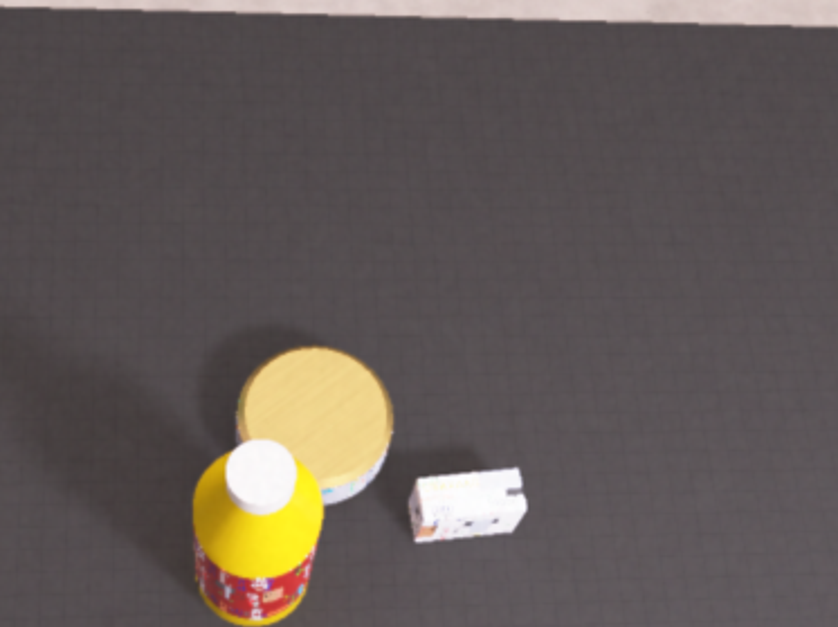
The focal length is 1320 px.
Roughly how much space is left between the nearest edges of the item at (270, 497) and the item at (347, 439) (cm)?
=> 1.3
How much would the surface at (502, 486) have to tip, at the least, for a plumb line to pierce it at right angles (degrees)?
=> 0
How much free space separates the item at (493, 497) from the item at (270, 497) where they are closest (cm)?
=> 6.1
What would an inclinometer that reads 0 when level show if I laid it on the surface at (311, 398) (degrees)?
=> 0
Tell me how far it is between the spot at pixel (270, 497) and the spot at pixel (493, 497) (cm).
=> 17.3
